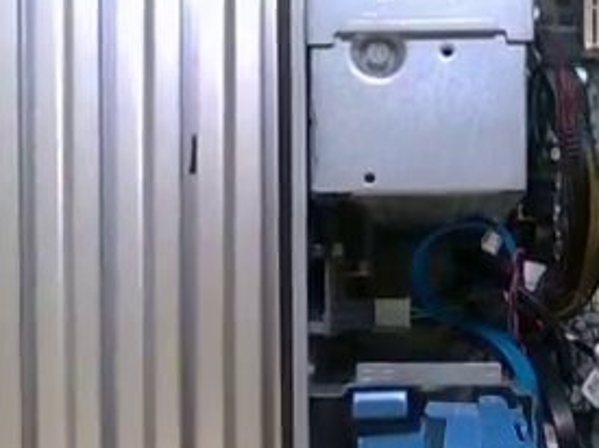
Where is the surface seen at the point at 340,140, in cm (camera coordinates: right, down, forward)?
(1.2, -2.4, 25.3)

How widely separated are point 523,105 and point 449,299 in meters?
0.097

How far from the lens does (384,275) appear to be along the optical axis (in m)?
0.323

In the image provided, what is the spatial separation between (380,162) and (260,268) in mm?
181

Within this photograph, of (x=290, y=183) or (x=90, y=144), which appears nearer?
(x=290, y=183)

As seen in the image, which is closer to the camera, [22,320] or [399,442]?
[399,442]

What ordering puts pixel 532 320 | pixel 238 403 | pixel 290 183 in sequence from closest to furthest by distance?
1. pixel 290 183
2. pixel 532 320
3. pixel 238 403

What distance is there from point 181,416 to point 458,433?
0.244 meters

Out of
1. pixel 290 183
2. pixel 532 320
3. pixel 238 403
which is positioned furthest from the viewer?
pixel 238 403

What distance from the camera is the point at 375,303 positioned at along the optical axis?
30.8 centimetres

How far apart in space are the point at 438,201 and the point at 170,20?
0.225 meters

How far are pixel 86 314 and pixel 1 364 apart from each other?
0.048 meters

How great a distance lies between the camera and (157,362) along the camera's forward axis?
0.424 m

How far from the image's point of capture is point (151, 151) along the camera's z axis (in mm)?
437

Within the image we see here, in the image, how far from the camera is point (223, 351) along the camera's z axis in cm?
42.0

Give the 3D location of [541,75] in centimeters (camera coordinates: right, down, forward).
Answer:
(9.0, -5.5, 32.0)

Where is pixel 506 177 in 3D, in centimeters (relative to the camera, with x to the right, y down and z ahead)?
(5.9, -1.3, 24.5)

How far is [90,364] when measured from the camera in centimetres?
42.6

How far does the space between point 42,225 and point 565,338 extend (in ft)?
0.850

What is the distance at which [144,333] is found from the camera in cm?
42.6

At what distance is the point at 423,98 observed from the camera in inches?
9.88

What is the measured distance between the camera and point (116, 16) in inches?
17.49

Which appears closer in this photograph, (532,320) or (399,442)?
(399,442)
